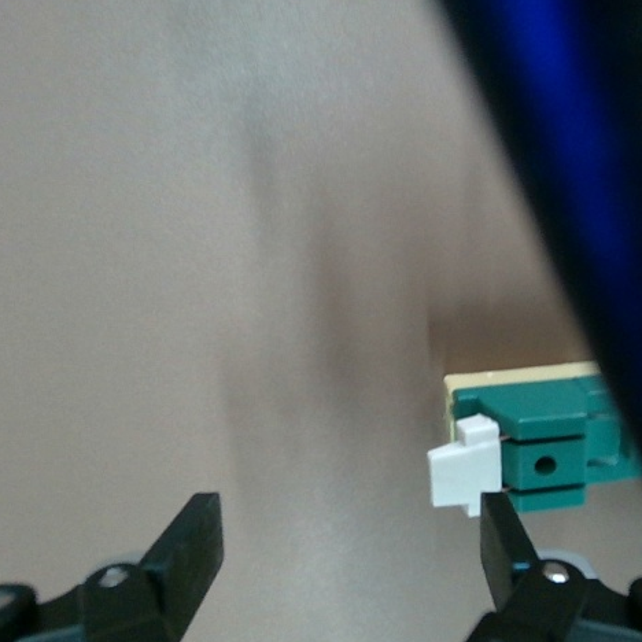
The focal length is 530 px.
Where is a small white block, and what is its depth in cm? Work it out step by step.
Location: (465, 467)
Opposite edges: (462, 418), (467, 513)
Size in the image = √((467 - 462)² + (513 - 418)²) = 95 px
True size ≈ 3.7 cm
Depth = focal length × true size / size in the image = 530 × 3.7 / 95 = 20.6 cm
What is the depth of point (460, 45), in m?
0.203
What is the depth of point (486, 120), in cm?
21.1
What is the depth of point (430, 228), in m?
0.221
